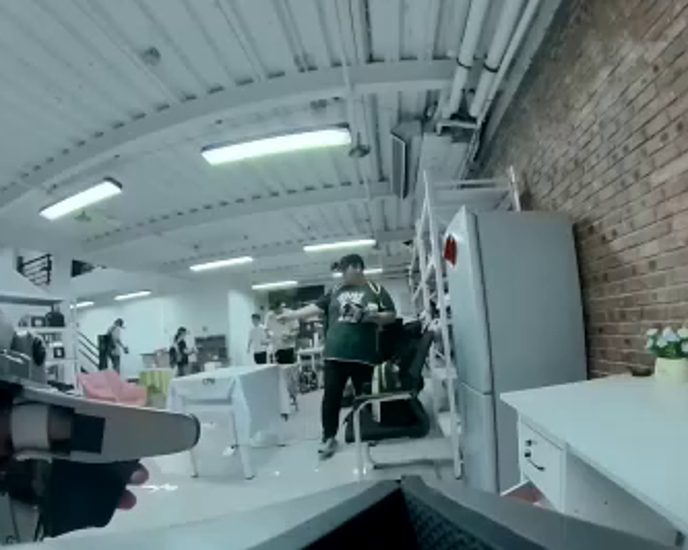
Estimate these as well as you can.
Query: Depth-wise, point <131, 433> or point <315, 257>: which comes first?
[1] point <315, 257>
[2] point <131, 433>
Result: 2
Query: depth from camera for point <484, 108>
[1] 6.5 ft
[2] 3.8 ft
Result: 1
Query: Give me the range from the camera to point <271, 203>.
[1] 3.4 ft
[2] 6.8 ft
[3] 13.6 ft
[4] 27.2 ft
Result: 3
